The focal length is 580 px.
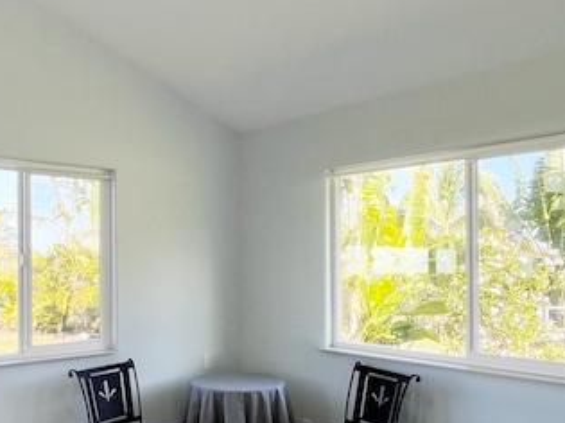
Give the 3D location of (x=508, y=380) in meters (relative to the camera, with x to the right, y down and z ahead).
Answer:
(1.12, 0.88, 3.15)

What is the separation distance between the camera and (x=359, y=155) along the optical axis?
3.81 metres

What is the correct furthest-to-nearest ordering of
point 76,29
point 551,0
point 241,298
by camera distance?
1. point 241,298
2. point 76,29
3. point 551,0

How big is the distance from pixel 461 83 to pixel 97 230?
2.29 m

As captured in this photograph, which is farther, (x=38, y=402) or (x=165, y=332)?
(x=165, y=332)

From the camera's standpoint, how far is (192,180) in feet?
13.5

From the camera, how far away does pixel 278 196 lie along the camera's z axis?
420 centimetres

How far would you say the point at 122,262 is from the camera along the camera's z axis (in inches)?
143

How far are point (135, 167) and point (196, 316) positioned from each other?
1152 millimetres

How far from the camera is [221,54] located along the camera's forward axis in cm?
355

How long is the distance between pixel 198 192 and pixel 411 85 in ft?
5.12

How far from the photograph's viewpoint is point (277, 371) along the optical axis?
13.5 ft

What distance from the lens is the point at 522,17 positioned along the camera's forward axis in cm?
294

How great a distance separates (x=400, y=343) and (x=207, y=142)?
1912 millimetres

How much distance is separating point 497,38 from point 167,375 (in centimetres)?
275

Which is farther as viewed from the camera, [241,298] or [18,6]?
[241,298]

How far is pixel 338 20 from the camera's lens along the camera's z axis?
10.3ft

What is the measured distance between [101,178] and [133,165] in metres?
0.24

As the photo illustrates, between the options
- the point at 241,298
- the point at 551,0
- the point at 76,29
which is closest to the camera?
the point at 551,0

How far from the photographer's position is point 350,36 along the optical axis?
3245 mm

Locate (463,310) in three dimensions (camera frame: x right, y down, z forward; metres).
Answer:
(0.97, 0.57, 3.41)

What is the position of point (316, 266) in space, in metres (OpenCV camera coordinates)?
(0.20, 0.37, 3.95)

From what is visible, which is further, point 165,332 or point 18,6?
point 165,332
